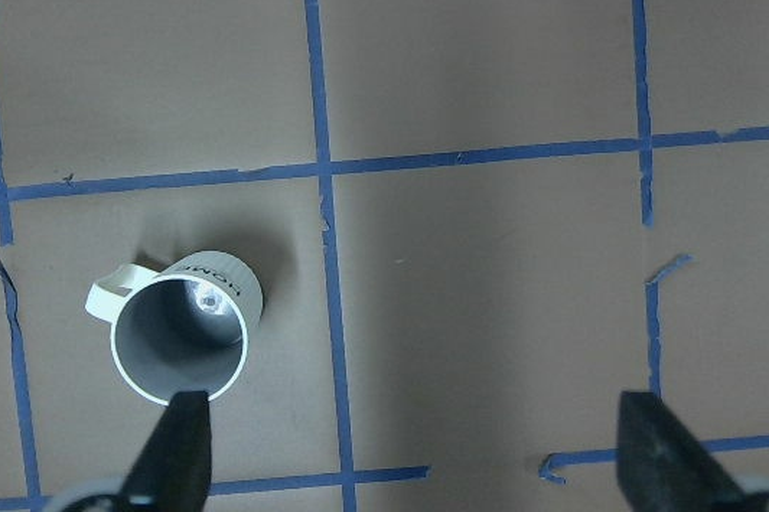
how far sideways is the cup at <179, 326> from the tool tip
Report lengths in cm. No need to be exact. left: 15
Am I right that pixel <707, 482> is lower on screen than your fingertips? yes
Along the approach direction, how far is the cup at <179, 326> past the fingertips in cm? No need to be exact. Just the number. 33
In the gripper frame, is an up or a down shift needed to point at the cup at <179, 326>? down
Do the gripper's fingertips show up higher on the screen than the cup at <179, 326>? no
